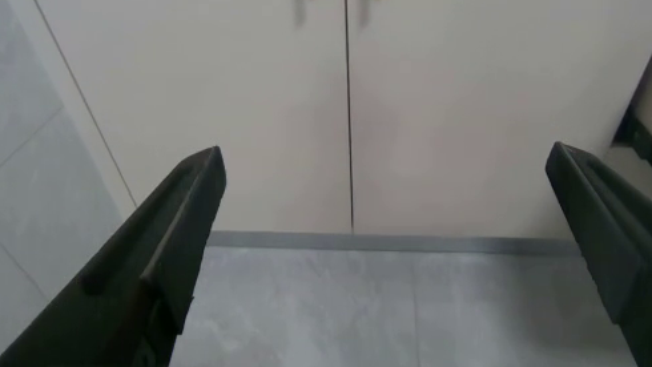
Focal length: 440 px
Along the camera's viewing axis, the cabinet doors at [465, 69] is 59 cm out.
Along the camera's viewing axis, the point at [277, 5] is 56 cm out.
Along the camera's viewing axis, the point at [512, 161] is 69 cm out.
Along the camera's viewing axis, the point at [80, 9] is 58 cm out.
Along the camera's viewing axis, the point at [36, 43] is 62 cm out.
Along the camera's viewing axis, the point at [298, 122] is 68 cm out.
